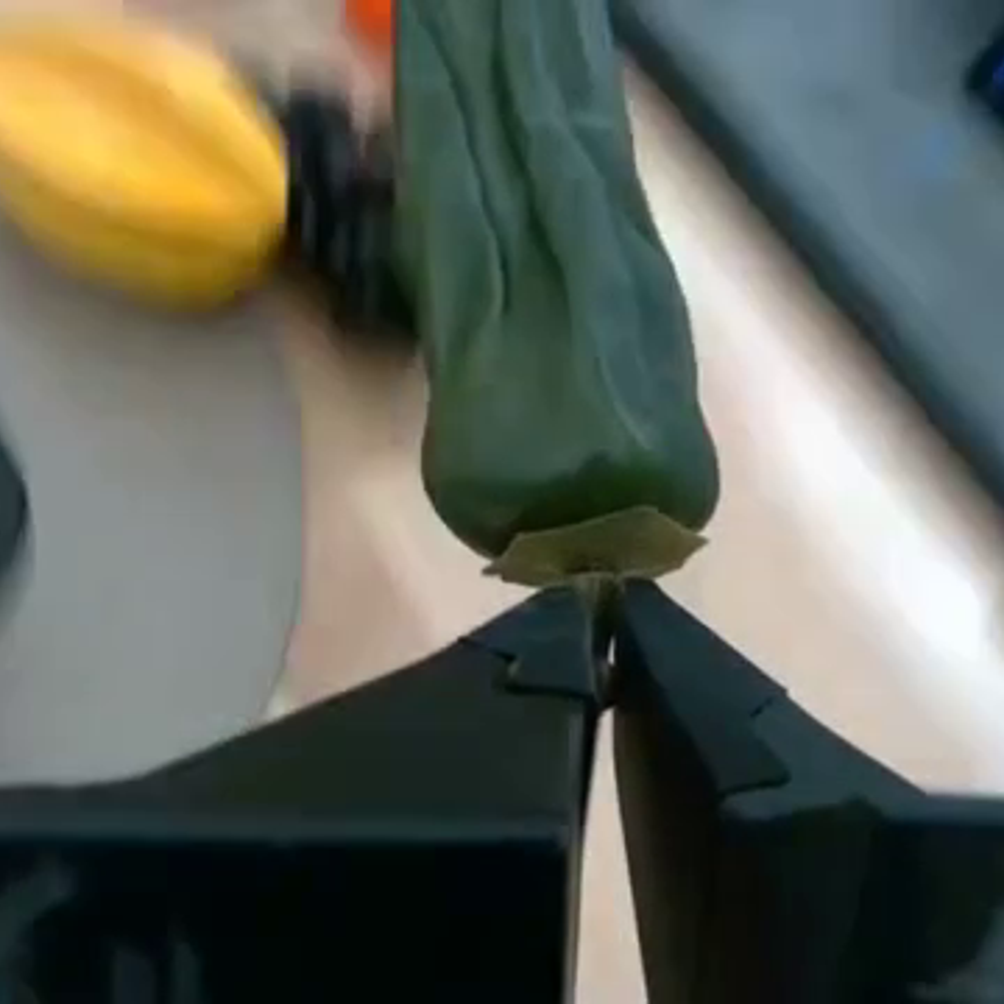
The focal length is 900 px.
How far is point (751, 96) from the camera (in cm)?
208.4
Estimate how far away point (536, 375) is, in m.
0.119
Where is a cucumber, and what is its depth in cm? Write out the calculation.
Location: (536, 280)
Opposite edges: (405, 284), (665, 251)
Size in pixels = √((665 − 405)² + (284 − 251)²) = 262 px
Real size ≈ 3.8 cm
Distance = focal length × real size / size in pixels = 900 × 3.8 / 262 = 13.1 cm
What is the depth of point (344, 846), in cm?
3.4
